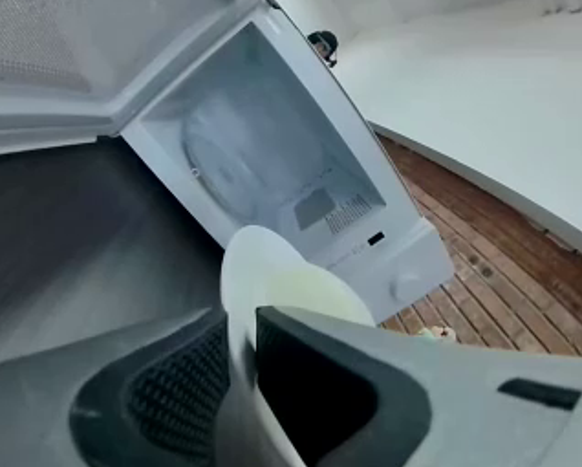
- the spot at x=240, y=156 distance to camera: 0.561 m
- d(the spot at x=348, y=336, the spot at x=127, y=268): 0.202 m
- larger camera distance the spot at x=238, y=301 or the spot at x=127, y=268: the spot at x=127, y=268
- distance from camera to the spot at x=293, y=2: 3.573 m
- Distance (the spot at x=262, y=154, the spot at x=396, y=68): 2.193 m
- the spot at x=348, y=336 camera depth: 0.090 m
